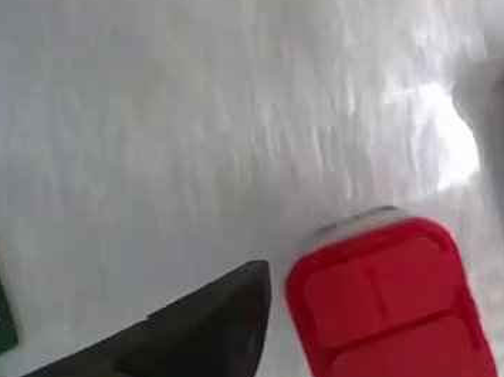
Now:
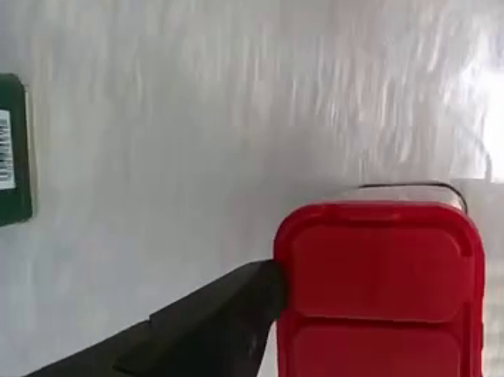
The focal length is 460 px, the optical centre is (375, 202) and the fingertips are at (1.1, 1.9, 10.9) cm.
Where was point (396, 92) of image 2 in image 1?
[326, 141]
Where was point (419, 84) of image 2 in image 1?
[345, 128]
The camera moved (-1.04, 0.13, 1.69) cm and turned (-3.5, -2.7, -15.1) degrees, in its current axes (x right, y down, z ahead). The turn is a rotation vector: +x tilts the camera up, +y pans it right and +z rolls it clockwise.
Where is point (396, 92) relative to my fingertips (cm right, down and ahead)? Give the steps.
Match in image 1: (326, 141)
Lens distortion: small
With the camera's turn undone = (326, 141) rotated by (3.5, 2.7, 15.1) degrees = (369, 105)
Disparity in x = 369 - 396 = -27 px
Pixels from centre = 369 - 375 = -6 px
Depth = (focal length · move right - pixels from centre · move ahead) / disparity = (460 · (-1.04) - (-6) · 1.69) / (-27) = (-478.4 - (-10.14)) / (-27) = -468.26 / (-27) = 17.3 cm
Right of the camera = (x - centre x) · depth / focal length = (396 - 375) · 17.3 / 460 = 0.8 cm
Down from the camera = (y - centre y) · depth / focal length = (92 - 202) · 17.3 / 460 = -4.1 cm
Offset = (right, down, depth) - fingertips = (0.8, -4.1, 17.3) - (1.1, 1.9, 10.9) = (-0.3, -6.0, 6.4) cm
Between the fingers? no
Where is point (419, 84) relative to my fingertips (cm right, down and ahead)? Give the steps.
Match in image 1: (345, 128)
Lens distortion: small
With the camera's turn undone = (345, 128) rotated by (3.5, 2.7, 15.1) degrees = (390, 97)
Disparity in x = 390 - 419 = -29 px
Pixels from centre = 390 - 375 = 15 px
Depth = (focal length · move right - pixels from centre · move ahead) / disparity = (460 · (-1.04) - 15 · 1.69) / (-29) = (-478.4 - 25.35) / (-29) = -503.75 / (-29) = 17.4 cm
Right of the camera = (x - centre x) · depth / focal length = (419 - 375) · 17.4 / 460 = 1.7 cm
Down from the camera = (y - centre y) · depth / focal length = (84 - 202) · 17.4 / 460 = -4.5 cm
Offset = (right, down, depth) - fingertips = (1.7, -4.5, 17.4) - (1.1, 1.9, 10.9) = (0.6, -6.4, 6.5) cm
Between the fingers? no
